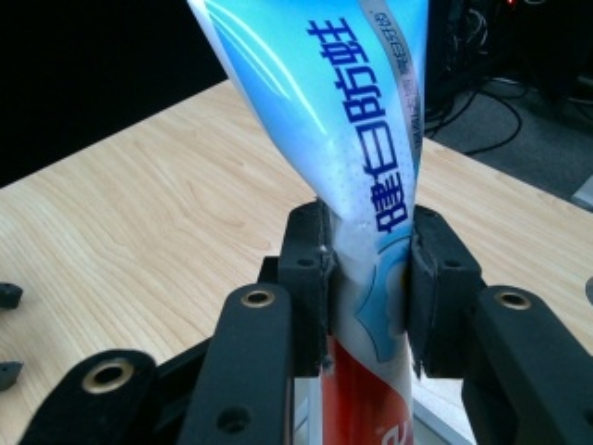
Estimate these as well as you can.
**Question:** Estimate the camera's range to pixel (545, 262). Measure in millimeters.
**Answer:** 334

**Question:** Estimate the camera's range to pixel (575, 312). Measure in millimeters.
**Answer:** 300

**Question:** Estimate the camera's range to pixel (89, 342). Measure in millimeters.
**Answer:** 331

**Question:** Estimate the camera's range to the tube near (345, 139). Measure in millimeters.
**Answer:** 78

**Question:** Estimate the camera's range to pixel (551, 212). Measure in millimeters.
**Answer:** 372

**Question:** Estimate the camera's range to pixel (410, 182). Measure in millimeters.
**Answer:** 84

